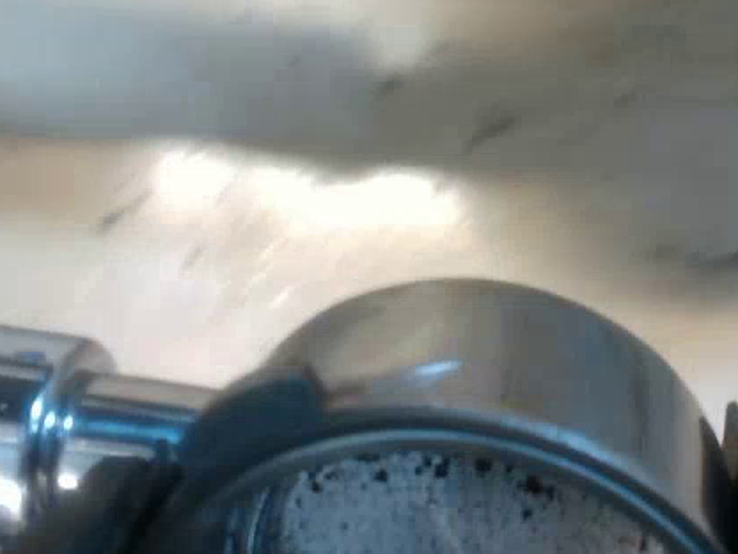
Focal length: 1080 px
estimated depth of the spot at pixel [476, 515]: 110 mm.
3D distance between the spot at pixel [224, 254] and the spot at pixel [71, 356]: 72 mm.
excess range of the spot at pixel [20, 61] relative to the spot at pixel [321, 338]: 86 mm.
the spot at pixel [71, 356] compared to the spot at pixel [224, 254], nearer: The spot at pixel [71, 356].
the spot at pixel [313, 299] depth value: 200 mm.
depth at the spot at pixel [233, 176]: 194 mm.
